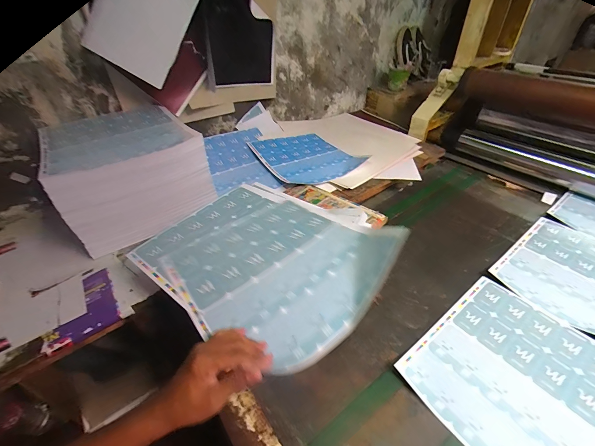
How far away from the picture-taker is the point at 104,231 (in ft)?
2.44

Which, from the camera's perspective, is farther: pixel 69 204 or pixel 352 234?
pixel 69 204

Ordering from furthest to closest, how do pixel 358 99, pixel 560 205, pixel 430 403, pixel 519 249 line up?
pixel 358 99 > pixel 560 205 > pixel 519 249 > pixel 430 403

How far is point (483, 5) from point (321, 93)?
68.4cm

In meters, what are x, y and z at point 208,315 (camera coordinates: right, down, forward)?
(-0.155, 0.160, 0.481)

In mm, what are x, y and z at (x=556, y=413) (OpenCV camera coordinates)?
(479, 352, 511)

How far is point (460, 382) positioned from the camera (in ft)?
1.83

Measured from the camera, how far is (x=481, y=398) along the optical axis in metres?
0.53

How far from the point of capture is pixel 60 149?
31.36 inches

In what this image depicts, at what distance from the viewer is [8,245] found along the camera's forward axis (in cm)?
84.6

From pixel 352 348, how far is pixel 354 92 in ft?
4.39

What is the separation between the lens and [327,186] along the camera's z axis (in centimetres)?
95.4

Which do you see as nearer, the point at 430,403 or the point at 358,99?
the point at 430,403

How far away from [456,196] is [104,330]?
1.14 m

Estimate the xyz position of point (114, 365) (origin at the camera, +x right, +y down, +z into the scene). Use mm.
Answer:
(-726, 564, 1099)

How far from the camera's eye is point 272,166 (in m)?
1.06

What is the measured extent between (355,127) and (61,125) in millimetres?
1158

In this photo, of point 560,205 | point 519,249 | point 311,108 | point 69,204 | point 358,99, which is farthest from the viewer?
point 358,99

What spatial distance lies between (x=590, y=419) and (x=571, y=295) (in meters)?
0.31

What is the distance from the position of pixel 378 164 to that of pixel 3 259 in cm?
120.1

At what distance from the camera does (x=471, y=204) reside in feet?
3.16

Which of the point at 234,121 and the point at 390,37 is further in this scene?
the point at 390,37

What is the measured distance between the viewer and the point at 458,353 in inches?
23.59
